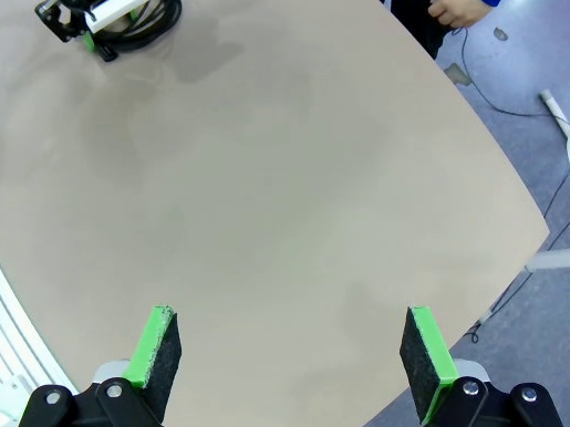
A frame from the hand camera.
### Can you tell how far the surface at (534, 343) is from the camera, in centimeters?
I'd estimate 144.7 centimeters.

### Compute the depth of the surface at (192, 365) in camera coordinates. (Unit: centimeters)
About 40.1 centimeters from the camera.

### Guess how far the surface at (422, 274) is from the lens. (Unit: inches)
I'd estimate 17.8 inches.

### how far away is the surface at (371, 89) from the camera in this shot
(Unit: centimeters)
About 48.0 centimeters.

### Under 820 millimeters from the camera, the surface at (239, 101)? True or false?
true

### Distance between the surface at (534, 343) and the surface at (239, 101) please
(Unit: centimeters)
Approximately 166.6 centimeters.

